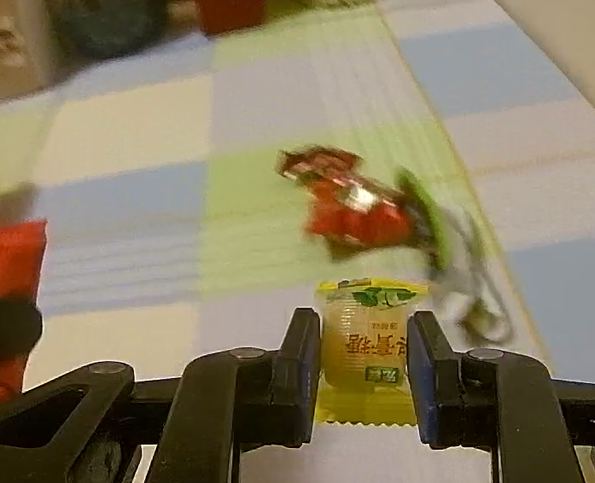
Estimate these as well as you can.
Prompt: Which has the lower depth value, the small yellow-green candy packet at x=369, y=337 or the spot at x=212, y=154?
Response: the small yellow-green candy packet at x=369, y=337

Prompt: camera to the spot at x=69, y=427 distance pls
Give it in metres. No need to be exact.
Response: around 0.08 metres

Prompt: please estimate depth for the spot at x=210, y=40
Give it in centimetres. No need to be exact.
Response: around 64 centimetres

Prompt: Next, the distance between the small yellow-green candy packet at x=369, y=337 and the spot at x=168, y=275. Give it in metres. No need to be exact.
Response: around 0.27 metres

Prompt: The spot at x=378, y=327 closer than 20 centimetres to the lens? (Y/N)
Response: Y

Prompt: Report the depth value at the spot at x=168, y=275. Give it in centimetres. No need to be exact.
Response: around 39 centimetres

